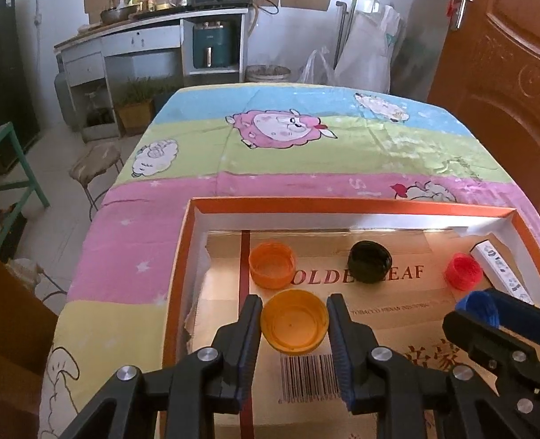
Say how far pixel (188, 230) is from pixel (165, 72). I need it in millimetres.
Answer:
1785 mm
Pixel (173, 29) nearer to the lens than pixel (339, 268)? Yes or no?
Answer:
No
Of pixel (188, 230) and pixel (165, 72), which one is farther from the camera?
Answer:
Pixel (165, 72)
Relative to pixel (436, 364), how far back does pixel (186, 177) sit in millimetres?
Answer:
124 mm
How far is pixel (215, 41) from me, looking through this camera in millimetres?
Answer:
1271 mm
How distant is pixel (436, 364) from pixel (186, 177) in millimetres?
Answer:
252 mm
